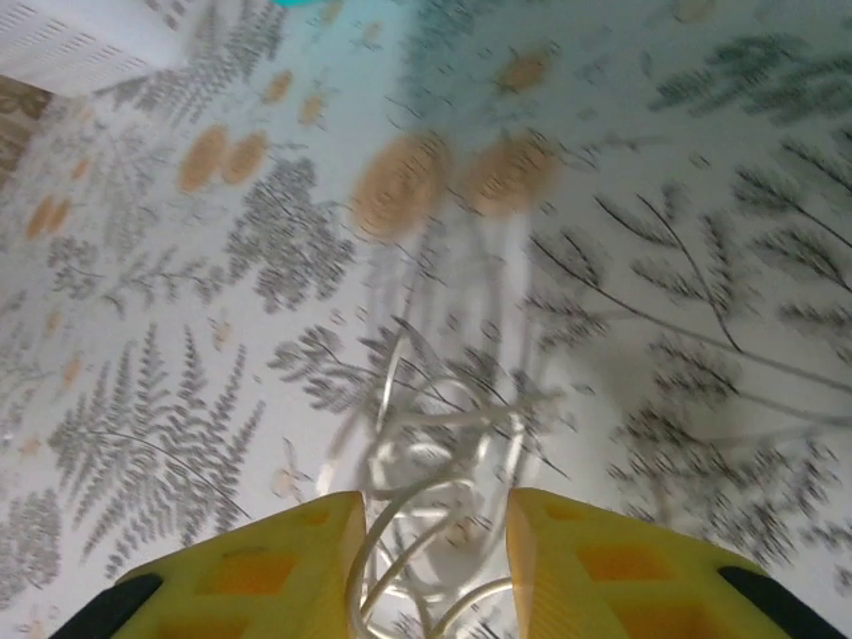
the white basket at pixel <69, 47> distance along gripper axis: 279 millimetres
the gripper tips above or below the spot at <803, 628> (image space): Above
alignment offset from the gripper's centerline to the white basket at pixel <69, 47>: Left: 214 millimetres, up: 89 millimetres
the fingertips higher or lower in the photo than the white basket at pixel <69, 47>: Lower
